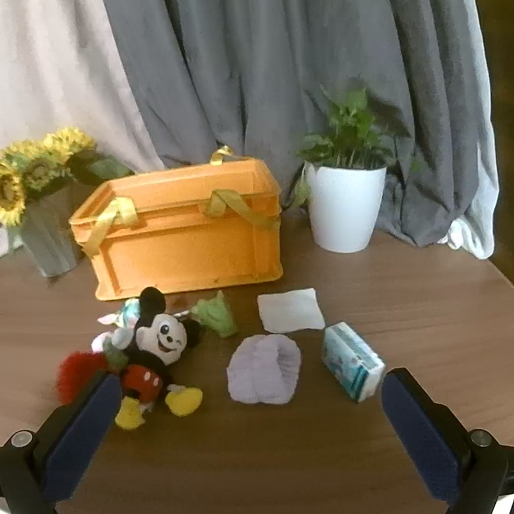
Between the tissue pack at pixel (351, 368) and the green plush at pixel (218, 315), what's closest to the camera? the tissue pack
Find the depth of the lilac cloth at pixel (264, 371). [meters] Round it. 0.28 m
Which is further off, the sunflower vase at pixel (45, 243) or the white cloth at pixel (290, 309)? the sunflower vase
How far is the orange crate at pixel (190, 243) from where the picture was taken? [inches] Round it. 17 in
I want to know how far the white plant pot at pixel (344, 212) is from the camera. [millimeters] 479 mm
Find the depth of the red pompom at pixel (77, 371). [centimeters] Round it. 28 cm
